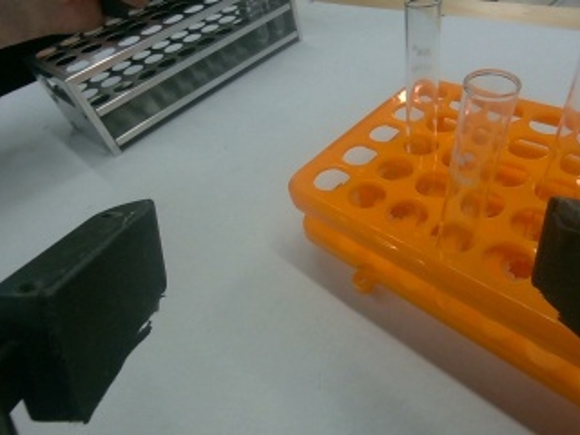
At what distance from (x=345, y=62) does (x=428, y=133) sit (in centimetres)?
22.0

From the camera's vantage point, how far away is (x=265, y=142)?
0.321m

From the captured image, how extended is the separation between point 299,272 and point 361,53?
0.889 feet

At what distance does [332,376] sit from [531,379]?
8.3cm

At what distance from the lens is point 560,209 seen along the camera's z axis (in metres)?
0.075

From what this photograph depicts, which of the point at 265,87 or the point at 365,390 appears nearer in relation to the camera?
the point at 365,390

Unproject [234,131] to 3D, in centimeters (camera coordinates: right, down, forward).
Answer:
(-4.7, -7.4, 34.3)

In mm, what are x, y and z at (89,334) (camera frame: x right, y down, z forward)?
(-33, 19, 67)

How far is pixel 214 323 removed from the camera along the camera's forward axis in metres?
0.211

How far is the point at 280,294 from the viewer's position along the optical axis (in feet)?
0.702

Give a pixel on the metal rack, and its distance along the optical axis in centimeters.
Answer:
(162, 55), 36.4 centimeters

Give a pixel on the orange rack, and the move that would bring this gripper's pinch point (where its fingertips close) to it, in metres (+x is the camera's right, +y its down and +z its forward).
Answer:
(372, 218), offset (0.019, -0.006, 0.059)

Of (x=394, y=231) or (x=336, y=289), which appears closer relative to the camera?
(x=394, y=231)

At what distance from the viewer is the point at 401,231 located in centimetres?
16.1

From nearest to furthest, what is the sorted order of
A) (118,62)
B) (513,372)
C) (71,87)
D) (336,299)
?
1. (513,372)
2. (336,299)
3. (71,87)
4. (118,62)

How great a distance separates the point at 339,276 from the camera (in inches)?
8.40

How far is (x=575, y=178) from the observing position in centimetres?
15.5

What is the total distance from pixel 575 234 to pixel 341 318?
13.6cm

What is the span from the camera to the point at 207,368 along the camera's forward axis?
19.4 centimetres
